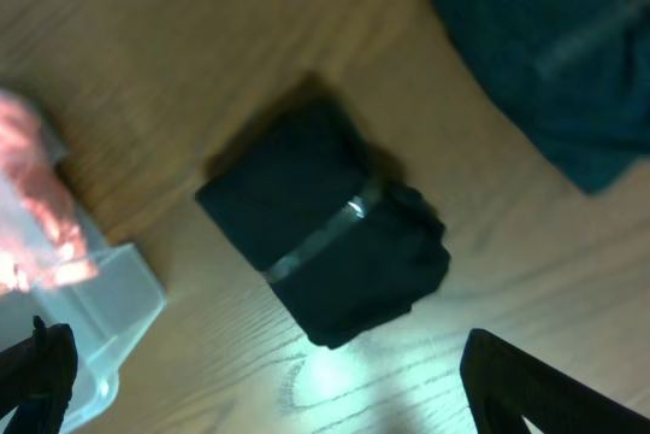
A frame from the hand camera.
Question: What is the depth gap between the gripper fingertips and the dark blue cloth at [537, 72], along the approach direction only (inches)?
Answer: 8.3 in.

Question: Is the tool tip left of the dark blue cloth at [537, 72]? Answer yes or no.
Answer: Yes.

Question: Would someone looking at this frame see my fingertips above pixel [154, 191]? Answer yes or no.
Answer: No.

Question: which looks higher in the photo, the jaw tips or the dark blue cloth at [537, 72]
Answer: The dark blue cloth at [537, 72].

